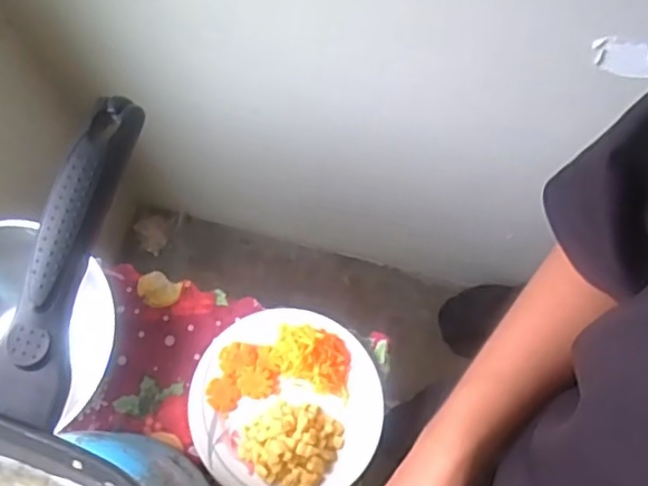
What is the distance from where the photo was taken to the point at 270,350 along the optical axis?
28.59 inches

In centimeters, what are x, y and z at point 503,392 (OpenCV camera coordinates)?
(10.8, 9.1, 40.1)

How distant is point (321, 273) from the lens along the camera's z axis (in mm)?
1484

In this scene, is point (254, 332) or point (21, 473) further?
point (254, 332)

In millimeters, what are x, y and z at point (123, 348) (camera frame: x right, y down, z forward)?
(-234, 123, 734)

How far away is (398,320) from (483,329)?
0.192 meters

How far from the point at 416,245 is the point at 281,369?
0.646 metres

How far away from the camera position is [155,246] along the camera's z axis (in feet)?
4.795

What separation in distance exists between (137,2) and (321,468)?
1.915ft

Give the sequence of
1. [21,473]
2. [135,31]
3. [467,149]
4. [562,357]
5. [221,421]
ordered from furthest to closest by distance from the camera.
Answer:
1. [467,149]
2. [135,31]
3. [221,421]
4. [562,357]
5. [21,473]

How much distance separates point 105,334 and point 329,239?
2.451ft

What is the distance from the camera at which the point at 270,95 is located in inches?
34.70

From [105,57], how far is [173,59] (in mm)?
106

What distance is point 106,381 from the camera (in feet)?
2.361

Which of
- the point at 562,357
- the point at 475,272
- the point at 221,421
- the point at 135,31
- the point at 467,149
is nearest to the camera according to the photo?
the point at 562,357

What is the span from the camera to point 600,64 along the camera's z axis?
683mm

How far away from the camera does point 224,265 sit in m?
1.472

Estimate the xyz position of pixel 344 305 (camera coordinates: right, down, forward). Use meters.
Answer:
(0.044, 0.144, 1.478)

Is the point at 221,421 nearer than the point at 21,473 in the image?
No

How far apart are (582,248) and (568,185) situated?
0.127ft

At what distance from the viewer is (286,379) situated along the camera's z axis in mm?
723

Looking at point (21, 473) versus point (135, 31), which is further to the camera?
point (135, 31)

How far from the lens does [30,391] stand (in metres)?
0.340
